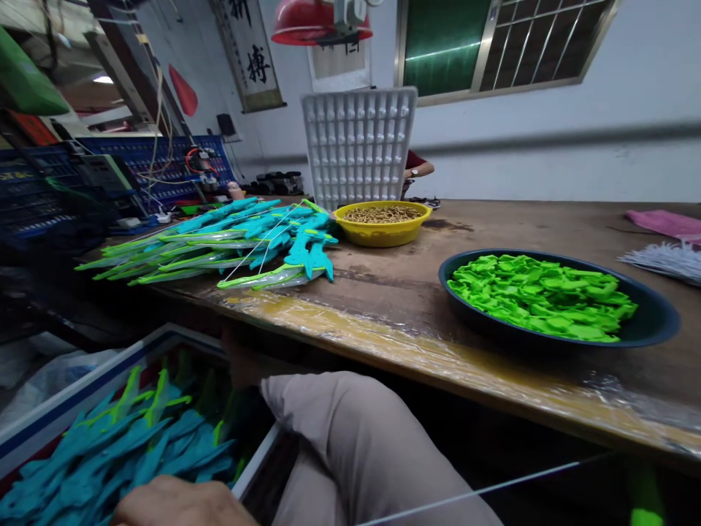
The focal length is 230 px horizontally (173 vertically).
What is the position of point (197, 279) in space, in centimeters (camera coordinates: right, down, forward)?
(-43.6, 6.2, 61.6)

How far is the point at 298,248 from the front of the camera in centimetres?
59.6

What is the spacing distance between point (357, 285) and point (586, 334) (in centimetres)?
38.9

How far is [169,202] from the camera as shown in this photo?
1377 mm

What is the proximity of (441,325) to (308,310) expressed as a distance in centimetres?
26.2

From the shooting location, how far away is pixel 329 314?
46.7 cm

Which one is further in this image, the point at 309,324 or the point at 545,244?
the point at 545,244

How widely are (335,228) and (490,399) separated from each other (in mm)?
658

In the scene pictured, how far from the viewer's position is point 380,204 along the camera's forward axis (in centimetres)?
89.8

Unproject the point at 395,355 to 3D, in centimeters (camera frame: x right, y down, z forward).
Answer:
(7.1, 19.8, 37.2)

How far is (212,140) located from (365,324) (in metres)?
1.928

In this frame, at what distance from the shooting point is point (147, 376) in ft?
2.534

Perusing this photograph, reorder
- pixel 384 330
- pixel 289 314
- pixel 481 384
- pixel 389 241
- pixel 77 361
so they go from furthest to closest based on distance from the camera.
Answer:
1. pixel 77 361
2. pixel 389 241
3. pixel 289 314
4. pixel 384 330
5. pixel 481 384

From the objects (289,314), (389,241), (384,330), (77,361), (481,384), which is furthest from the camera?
(77,361)

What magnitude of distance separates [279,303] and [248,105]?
2.766 m

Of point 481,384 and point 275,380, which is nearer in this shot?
point 481,384

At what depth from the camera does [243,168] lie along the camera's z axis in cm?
275.9

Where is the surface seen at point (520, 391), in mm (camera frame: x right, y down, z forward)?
(225, 227, 320)

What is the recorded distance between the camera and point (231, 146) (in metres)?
2.542

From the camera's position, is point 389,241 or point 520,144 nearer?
point 389,241

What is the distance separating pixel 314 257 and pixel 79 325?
146.8 centimetres

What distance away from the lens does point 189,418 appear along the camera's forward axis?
67.7 centimetres

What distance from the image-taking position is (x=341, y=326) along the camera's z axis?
43.3 centimetres
